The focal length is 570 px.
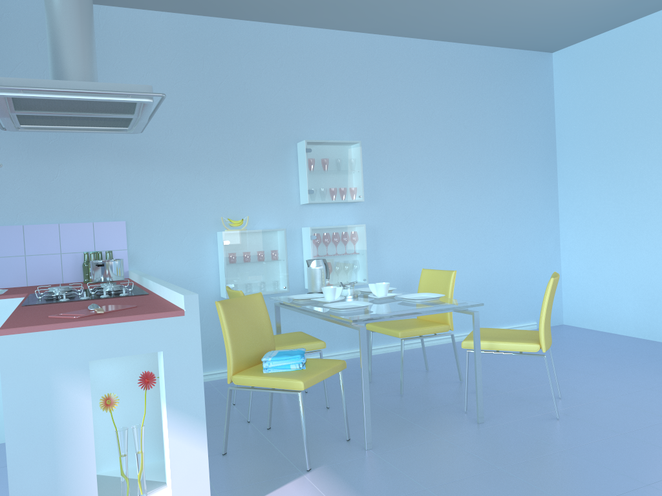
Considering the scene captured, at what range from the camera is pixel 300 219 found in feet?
13.9

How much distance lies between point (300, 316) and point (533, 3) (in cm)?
277

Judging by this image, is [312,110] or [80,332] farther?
[312,110]

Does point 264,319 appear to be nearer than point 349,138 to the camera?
Yes

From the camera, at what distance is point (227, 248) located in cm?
384

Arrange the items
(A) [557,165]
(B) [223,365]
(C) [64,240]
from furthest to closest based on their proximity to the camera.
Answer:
1. (A) [557,165]
2. (B) [223,365]
3. (C) [64,240]

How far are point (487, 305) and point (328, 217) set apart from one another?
5.52 feet

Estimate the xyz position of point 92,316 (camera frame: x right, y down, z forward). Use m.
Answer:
(-0.79, 0.23, 1.91)

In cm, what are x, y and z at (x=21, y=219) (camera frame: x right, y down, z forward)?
(-188, -17, 347)

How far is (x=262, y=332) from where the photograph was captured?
2.79 meters

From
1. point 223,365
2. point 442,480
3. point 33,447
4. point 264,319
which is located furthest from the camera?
point 223,365

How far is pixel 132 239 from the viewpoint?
3738 millimetres

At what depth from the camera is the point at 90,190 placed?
143 inches

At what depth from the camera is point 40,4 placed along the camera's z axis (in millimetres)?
3506

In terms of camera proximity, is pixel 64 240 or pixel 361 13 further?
pixel 361 13

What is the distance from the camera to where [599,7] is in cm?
416

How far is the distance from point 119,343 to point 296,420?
1413 millimetres

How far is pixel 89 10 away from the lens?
264 cm

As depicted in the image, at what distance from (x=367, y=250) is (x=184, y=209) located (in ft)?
4.69

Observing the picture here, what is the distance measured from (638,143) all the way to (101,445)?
429cm

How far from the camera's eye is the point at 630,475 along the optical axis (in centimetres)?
219

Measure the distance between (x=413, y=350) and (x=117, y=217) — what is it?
2428mm

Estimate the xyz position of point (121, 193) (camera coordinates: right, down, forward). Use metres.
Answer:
(-1.35, -0.35, 3.71)
